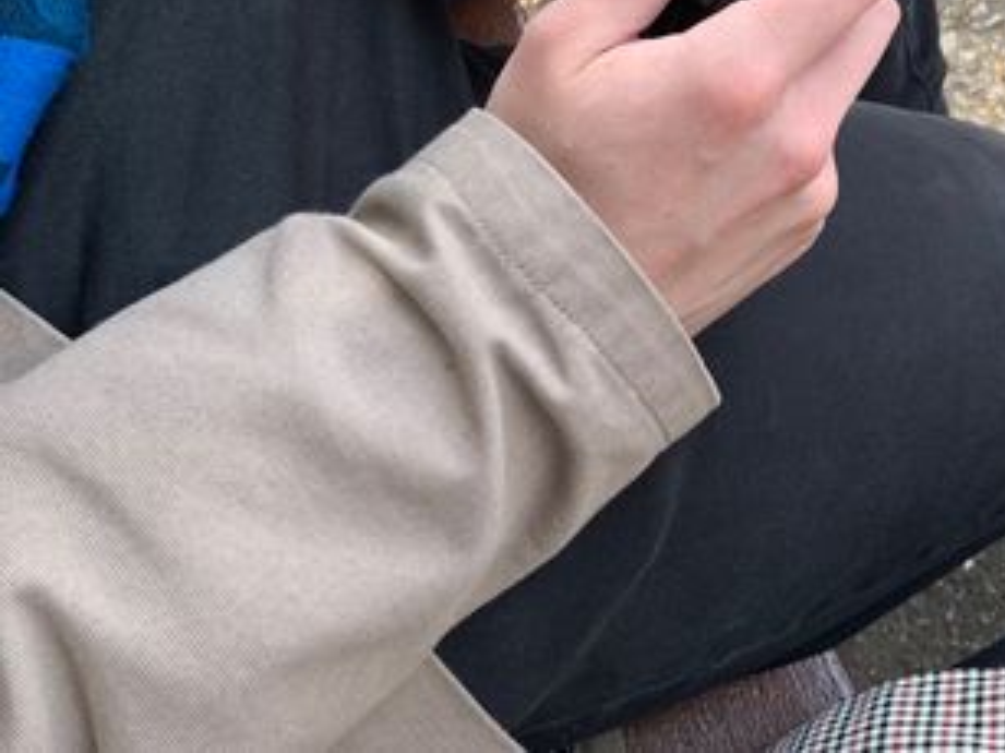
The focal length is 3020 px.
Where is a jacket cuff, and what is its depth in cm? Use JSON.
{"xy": [574, 266], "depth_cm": 96.7}
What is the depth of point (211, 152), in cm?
107.5
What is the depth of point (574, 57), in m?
1.000
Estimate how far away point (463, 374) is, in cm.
95.5
